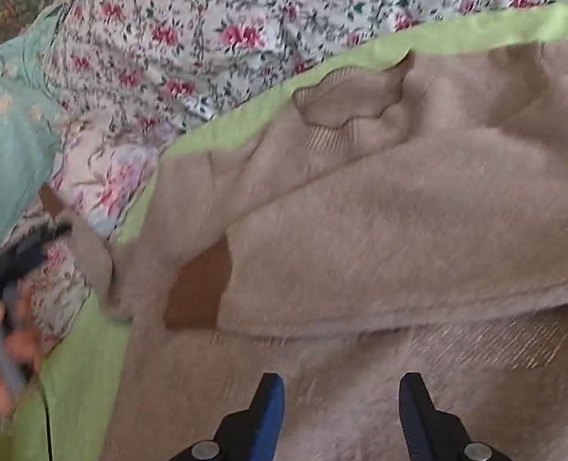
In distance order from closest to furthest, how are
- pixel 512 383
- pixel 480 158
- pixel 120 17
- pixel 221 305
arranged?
pixel 512 383 → pixel 480 158 → pixel 221 305 → pixel 120 17

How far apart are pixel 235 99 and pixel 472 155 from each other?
1.310ft

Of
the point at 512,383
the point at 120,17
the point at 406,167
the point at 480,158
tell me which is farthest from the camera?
the point at 120,17

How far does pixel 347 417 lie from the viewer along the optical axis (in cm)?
16.1

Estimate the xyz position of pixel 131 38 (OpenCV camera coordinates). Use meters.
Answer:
(-0.234, -0.293, 0.453)

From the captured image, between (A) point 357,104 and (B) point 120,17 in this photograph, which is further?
(B) point 120,17

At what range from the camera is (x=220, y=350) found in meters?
0.249

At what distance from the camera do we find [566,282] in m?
0.124

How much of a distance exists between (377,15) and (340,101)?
5.74 inches

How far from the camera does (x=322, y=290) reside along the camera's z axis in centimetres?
21.6

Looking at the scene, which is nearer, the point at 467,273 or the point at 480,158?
the point at 467,273

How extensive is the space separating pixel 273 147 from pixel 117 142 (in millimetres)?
404

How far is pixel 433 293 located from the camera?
6.71 inches

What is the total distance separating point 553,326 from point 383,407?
92 mm

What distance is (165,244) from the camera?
373 mm

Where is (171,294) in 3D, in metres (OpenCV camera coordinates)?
(-0.107, 0.057, 0.326)

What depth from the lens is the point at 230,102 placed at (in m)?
0.530

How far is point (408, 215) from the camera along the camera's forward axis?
209mm

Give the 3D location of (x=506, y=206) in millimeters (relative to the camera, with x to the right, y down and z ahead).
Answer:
(119, -17, 170)

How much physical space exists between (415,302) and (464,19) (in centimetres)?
32.6

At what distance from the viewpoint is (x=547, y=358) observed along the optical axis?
119mm

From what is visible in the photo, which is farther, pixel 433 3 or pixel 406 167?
pixel 433 3
